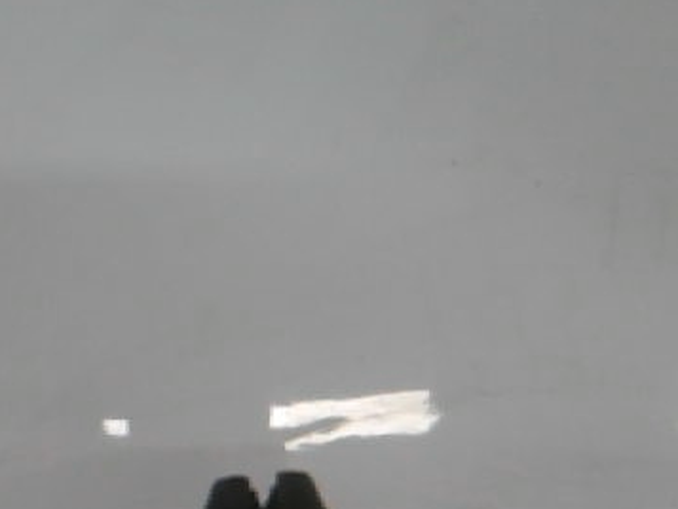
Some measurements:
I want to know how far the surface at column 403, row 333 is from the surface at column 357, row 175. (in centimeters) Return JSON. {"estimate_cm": 2.8}
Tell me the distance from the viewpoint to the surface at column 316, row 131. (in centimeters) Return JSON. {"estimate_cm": 15.8}
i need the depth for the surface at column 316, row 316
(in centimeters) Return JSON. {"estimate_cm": 15.4}
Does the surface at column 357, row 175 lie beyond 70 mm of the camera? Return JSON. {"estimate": true}
